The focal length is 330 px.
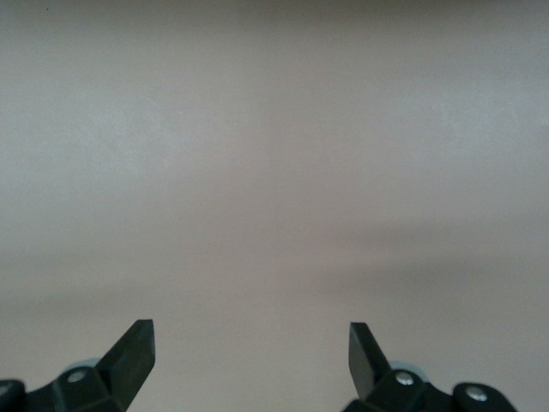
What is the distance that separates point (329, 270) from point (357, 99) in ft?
0.974

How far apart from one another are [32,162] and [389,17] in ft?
2.104

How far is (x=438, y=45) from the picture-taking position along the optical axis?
543mm

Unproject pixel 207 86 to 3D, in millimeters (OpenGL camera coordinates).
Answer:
(-115, 200, -546)

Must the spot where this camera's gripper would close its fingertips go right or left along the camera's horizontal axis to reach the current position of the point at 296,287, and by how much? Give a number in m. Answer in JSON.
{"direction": "right", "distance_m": 0.046}

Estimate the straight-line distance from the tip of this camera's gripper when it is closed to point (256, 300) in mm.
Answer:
447

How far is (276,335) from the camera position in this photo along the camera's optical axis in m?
0.606

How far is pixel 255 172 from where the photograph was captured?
0.566m

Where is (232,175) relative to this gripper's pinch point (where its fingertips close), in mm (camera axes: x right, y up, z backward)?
(-65, 114, -402)

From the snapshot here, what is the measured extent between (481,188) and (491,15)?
283 mm

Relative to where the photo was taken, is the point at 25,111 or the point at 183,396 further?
the point at 183,396

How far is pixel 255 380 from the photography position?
2.024ft

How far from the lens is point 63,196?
56.5cm

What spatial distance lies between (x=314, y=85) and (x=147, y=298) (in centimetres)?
47.1

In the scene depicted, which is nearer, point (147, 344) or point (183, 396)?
point (147, 344)

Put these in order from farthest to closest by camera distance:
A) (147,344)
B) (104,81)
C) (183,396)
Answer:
(183,396) > (104,81) > (147,344)

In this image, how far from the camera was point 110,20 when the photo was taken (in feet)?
1.737

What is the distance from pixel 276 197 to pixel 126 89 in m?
0.306

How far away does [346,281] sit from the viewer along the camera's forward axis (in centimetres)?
59.4

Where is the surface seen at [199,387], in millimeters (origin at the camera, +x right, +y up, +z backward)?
(-145, -337, -617)

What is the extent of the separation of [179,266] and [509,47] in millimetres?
670

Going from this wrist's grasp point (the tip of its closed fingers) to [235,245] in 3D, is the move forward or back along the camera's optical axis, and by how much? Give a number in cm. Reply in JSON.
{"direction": "forward", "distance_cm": 41.8}

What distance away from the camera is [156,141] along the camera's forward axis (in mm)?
556

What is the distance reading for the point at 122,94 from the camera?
1.788 ft

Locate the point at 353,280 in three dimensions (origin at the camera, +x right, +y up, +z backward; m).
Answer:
(0.138, -0.130, -0.594)

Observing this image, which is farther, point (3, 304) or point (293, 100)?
point (3, 304)

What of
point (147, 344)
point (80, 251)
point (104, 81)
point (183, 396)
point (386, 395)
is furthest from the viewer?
point (183, 396)
